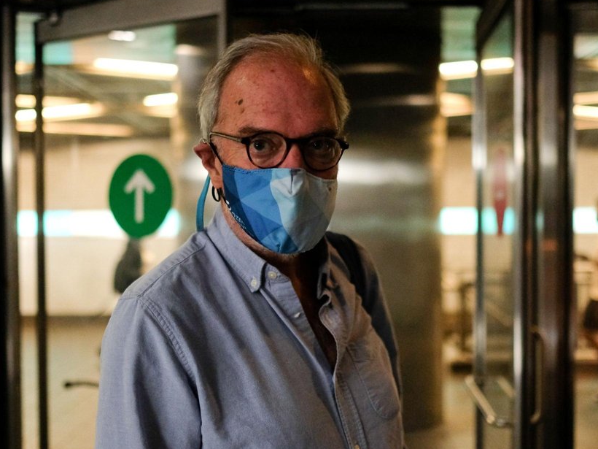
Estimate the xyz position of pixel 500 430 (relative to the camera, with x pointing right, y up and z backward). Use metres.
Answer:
(0.96, -0.98, -3.02)

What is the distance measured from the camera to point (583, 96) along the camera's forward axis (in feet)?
9.33

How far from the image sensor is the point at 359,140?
395 centimetres

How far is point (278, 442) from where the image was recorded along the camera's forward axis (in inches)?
39.9

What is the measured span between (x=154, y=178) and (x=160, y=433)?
2216 mm

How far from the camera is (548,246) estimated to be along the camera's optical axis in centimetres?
276

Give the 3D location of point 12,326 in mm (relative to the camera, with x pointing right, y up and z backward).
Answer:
(-1334, -475, -2893)

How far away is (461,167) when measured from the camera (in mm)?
4807

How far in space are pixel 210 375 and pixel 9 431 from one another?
2.37 metres

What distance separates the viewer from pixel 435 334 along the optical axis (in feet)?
13.5

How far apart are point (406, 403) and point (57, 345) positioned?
85.1 inches

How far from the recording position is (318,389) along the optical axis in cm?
112

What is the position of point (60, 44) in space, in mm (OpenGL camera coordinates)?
(-1136, 856, -2970)

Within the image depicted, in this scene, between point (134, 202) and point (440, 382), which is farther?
point (440, 382)

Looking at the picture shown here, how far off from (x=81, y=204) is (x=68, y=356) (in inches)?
30.1

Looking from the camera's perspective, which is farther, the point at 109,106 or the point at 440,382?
the point at 440,382

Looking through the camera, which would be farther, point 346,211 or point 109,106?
point 346,211

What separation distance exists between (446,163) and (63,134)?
2366mm

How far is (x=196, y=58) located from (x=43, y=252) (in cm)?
121

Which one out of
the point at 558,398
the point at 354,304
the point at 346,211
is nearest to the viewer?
the point at 354,304

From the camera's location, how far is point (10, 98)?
2.89m

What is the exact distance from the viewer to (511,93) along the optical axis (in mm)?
2532

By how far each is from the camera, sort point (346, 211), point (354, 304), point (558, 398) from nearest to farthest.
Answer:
point (354, 304)
point (558, 398)
point (346, 211)
